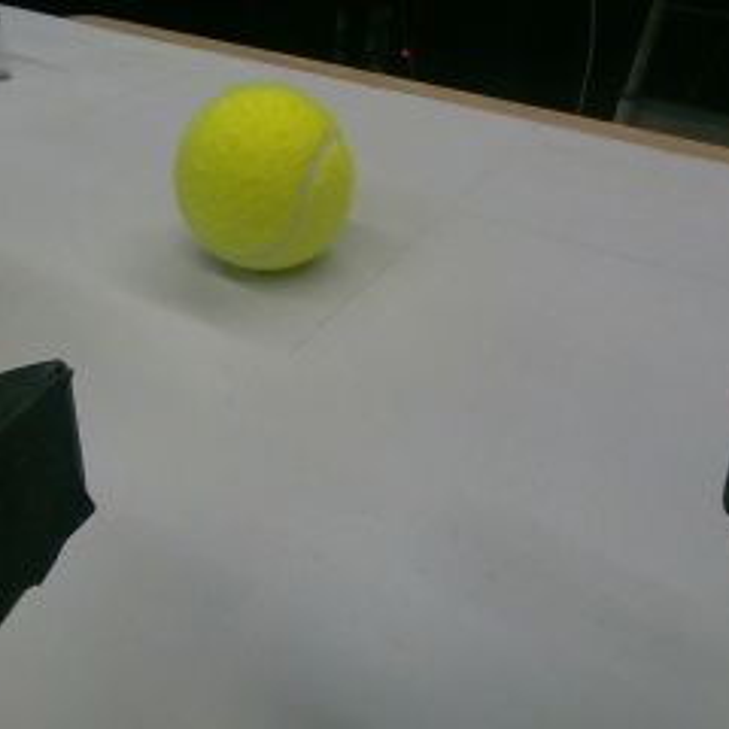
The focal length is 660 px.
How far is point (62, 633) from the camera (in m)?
0.138
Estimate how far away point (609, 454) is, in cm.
18.9
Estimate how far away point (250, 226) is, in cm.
22.2
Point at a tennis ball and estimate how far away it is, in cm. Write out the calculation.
Position in the image: (262, 159)
Edge pixels: (264, 86), (264, 268)
Apparent span = 268 - 86 = 182 px
Actual span ≈ 6.1 cm
Distance from the camera = focal length × actual span / apparent span = 660 × 6.1 / 182 = 22.1 cm
